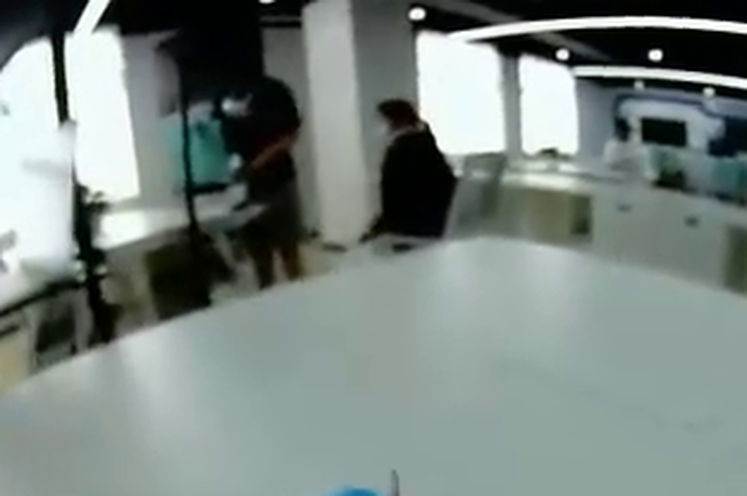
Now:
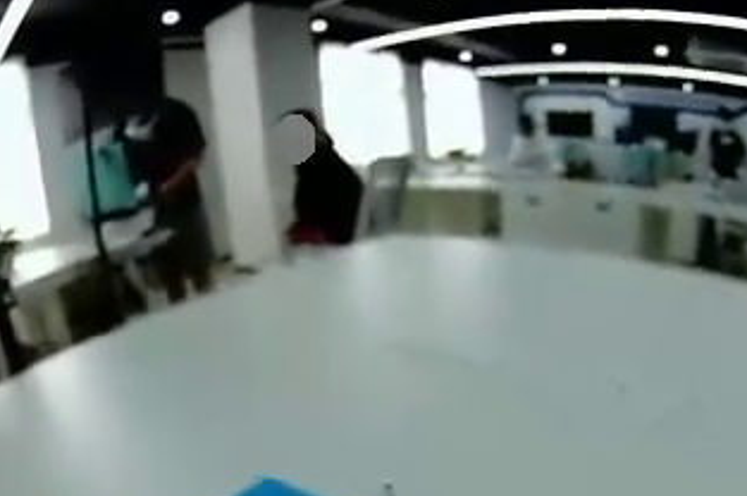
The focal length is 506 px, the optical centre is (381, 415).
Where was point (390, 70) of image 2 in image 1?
[487, 62]
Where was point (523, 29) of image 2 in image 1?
[620, 33]
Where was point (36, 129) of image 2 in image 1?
[129, 96]
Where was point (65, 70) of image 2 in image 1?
[164, 42]
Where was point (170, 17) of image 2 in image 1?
out of view
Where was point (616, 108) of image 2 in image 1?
[710, 119]
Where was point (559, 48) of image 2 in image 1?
[656, 54]
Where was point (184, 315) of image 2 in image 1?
[274, 301]
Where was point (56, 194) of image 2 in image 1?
[147, 161]
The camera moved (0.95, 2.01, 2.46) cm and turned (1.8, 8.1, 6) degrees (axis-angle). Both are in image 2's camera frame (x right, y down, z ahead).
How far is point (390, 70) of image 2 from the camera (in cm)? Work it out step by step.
In image 1: (487, 62)
Lens distortion: too large to triangulate
Depth: about 435.0 cm
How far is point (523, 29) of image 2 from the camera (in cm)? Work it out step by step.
In image 1: (620, 33)
Lens distortion: too large to triangulate
Depth: about 403.0 cm
